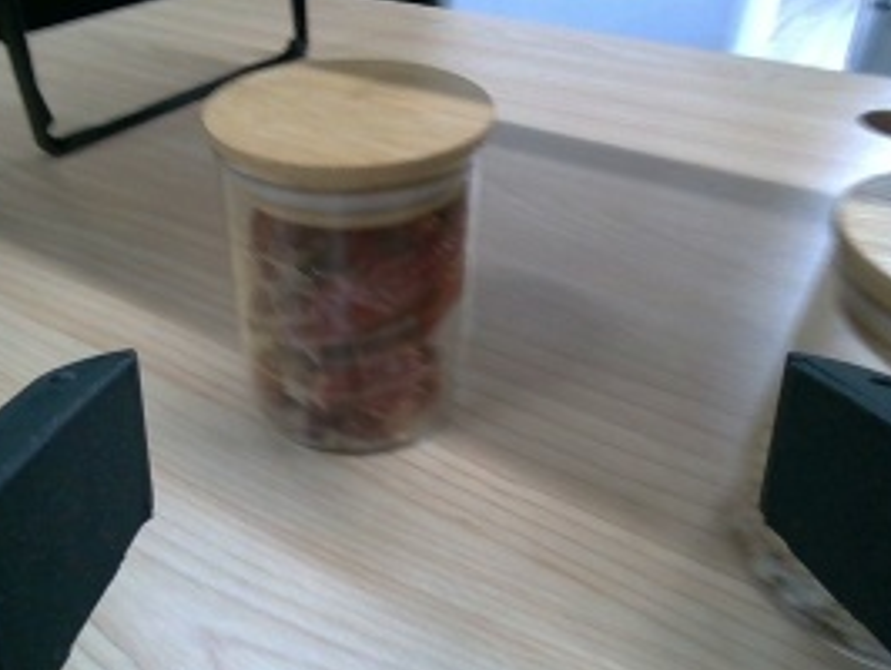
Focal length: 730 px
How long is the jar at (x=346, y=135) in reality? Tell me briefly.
Around 4.0 inches, longest side.
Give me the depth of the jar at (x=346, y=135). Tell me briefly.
Looks like 6.2 inches.
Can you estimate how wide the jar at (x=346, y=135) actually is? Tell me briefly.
Approximately 2.3 inches.
